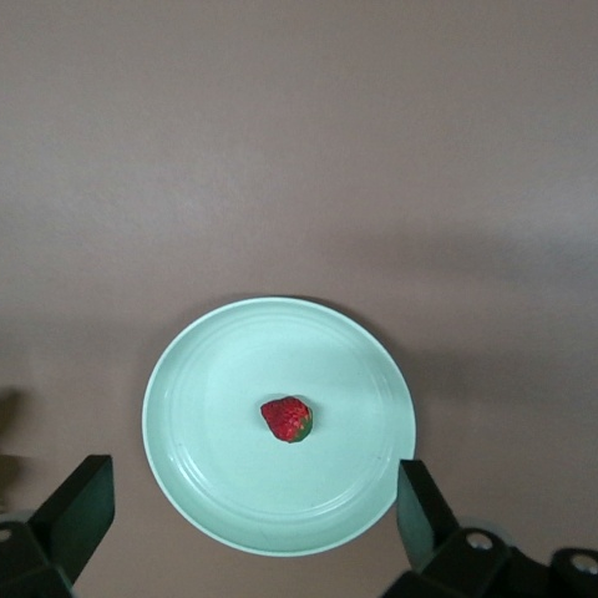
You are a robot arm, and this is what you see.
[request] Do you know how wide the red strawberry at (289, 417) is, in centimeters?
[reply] Maybe 3.1cm.
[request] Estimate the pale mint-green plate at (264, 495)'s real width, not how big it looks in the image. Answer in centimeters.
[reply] 19.8cm or so.
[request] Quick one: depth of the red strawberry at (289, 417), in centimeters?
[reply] It's roughly 34.2cm from the lens.
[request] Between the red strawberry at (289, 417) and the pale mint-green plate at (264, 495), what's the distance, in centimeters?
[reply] Just about 8.1cm.
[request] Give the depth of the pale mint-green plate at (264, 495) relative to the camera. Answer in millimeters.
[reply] About 378mm from the camera.
